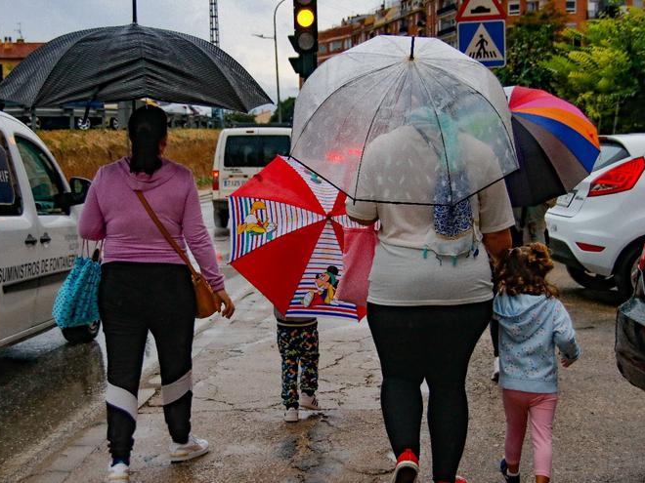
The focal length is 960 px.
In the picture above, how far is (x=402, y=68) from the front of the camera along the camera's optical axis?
12.1ft

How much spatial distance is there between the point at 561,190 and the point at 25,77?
269 cm

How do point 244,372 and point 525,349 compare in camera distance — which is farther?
point 244,372

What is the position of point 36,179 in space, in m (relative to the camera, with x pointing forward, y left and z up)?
(7.83, 2.34, 0.51)

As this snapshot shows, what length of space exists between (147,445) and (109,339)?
3.15 feet

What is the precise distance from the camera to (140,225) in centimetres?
450

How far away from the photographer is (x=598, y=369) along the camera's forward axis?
681 centimetres

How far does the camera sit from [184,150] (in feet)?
153

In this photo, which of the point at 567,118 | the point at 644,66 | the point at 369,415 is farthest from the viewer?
the point at 644,66

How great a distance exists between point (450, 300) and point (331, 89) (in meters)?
0.93

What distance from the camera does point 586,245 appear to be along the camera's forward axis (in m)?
9.28

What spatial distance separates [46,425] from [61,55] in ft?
7.79

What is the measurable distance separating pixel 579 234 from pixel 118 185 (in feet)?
19.4

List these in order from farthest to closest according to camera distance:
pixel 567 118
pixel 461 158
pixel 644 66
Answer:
pixel 644 66, pixel 567 118, pixel 461 158

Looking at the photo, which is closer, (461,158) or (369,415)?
(461,158)

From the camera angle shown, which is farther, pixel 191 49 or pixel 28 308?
pixel 28 308

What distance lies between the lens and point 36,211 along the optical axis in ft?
24.1

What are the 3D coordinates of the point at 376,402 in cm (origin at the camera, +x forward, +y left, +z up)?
(604, -34, -101)

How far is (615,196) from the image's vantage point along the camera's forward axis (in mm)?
9140

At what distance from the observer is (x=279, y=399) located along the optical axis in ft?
20.2

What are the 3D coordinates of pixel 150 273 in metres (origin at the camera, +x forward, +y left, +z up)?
(4.53, 0.81, -0.15)

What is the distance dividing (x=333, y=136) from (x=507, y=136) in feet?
2.17

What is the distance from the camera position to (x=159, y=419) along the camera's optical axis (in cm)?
580
